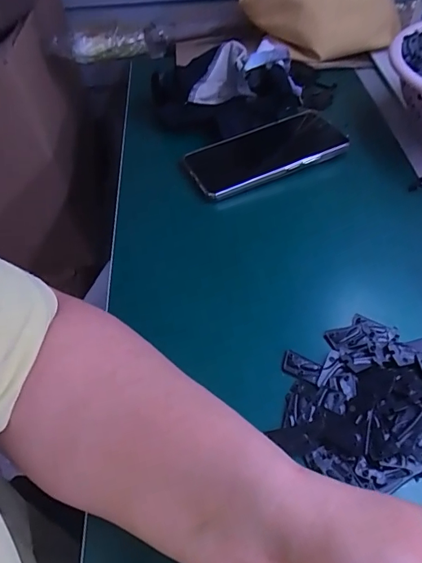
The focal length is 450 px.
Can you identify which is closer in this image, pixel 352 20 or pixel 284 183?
pixel 284 183

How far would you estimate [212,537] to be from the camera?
7.33 inches

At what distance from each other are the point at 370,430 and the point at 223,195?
0.252 m

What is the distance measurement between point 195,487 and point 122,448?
4.6 centimetres

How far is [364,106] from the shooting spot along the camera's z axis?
0.510 meters

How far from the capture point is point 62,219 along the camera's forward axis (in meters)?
0.762

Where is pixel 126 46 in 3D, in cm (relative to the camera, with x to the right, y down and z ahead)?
(-12.2, -33.9, 64.5)

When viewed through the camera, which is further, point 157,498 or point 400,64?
point 400,64

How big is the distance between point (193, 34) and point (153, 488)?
2.111 feet

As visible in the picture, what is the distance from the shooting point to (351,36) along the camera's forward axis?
1.799 feet

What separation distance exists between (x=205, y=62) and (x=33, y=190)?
39.2cm

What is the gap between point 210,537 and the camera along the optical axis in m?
0.187

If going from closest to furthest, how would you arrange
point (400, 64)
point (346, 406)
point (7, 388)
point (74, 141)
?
point (7, 388), point (346, 406), point (400, 64), point (74, 141)

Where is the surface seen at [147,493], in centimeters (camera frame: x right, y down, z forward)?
(-2.9, 9.6, 20.3)

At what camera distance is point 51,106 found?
0.695 meters

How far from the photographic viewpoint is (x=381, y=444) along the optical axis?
0.268m

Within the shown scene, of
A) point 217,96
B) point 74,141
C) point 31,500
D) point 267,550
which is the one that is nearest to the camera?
point 267,550

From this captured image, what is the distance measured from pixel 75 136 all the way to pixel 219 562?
26.81 inches

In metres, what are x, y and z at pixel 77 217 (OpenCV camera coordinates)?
(-0.227, -0.109, 0.760)

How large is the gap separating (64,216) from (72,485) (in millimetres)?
599

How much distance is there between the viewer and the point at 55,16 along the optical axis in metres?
0.808

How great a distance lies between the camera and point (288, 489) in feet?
0.577

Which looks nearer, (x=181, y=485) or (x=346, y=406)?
(x=181, y=485)
